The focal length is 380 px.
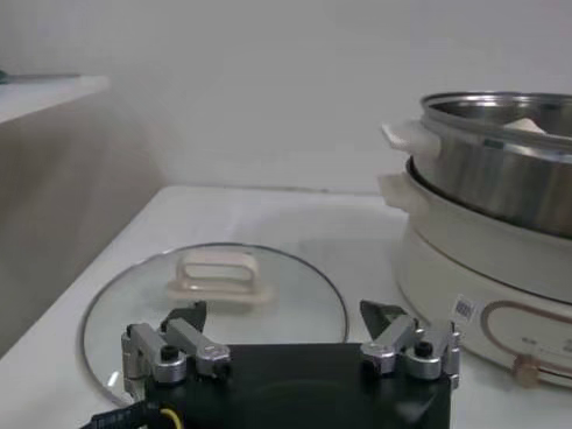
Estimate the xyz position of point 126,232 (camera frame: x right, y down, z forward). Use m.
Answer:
(-0.246, 0.028, 0.575)

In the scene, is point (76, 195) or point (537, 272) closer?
point (537, 272)

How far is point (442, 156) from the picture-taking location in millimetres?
357

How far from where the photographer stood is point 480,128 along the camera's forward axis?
0.31 m

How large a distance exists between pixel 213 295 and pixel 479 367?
26.9 cm

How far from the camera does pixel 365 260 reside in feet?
1.76

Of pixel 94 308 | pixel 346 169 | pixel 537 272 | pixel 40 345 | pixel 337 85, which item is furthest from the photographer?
pixel 346 169

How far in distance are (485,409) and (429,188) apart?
0.651 feet

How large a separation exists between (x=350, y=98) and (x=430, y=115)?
337mm

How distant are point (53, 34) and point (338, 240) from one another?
0.62 metres

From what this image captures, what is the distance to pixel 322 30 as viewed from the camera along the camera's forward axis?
64.3cm

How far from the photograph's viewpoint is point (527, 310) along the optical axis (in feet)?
1.07

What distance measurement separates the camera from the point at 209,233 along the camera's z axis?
0.58 meters

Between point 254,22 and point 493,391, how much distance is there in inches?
23.98

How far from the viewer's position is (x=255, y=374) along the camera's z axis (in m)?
0.16

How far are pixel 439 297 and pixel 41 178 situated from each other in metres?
0.78

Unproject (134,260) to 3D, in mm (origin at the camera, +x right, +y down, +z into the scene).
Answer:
(-205, 62, 506)

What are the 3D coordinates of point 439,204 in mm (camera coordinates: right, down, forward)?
(141, -9, 360)

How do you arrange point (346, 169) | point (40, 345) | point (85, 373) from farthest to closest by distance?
point (346, 169) → point (40, 345) → point (85, 373)

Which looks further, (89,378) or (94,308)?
(94,308)

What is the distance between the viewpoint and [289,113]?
700 mm

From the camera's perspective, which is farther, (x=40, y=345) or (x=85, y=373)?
(x=40, y=345)

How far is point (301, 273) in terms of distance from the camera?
49.2cm
